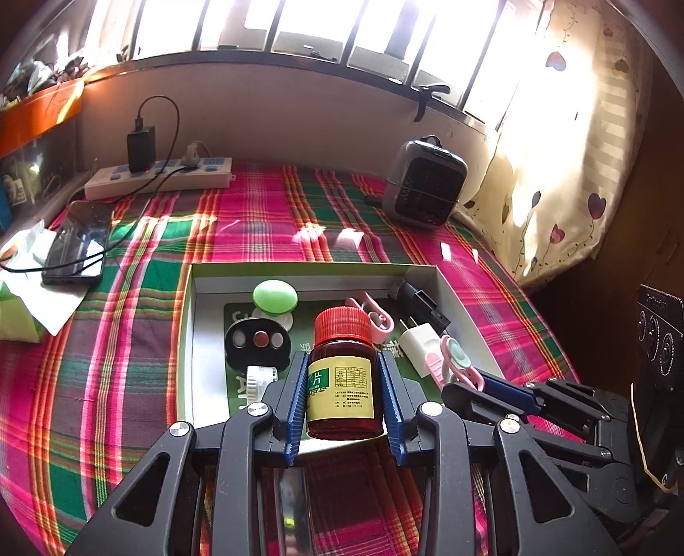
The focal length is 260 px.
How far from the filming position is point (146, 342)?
16.2 centimetres

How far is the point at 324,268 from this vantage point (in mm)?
230

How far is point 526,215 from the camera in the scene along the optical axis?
48.0cm

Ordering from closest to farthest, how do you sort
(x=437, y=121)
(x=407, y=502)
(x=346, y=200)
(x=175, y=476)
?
(x=175, y=476)
(x=407, y=502)
(x=346, y=200)
(x=437, y=121)

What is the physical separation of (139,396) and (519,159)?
74.4 cm

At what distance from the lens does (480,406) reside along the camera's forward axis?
12.2 centimetres

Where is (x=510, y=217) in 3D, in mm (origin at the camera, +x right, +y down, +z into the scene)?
(395, -172, 507)

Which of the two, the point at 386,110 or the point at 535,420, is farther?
the point at 386,110

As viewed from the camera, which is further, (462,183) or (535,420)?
(462,183)

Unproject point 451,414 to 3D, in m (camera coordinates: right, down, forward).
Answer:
(0.036, 0.040, 0.074)

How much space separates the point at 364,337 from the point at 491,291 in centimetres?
31.9

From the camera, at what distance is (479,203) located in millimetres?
572

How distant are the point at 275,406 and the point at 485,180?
643mm

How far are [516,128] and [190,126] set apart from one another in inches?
27.09

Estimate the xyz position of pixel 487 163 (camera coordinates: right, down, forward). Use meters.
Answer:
(0.345, -0.298, 0.497)

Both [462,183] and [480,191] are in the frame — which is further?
[480,191]

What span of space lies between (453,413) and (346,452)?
0.109 metres

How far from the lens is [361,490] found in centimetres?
13.6

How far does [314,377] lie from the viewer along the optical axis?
0.102m

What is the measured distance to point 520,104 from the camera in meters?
0.395

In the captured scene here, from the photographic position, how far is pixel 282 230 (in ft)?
0.991

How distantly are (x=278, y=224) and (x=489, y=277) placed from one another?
0.326m

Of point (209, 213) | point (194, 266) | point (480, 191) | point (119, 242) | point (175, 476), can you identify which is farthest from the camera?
point (480, 191)
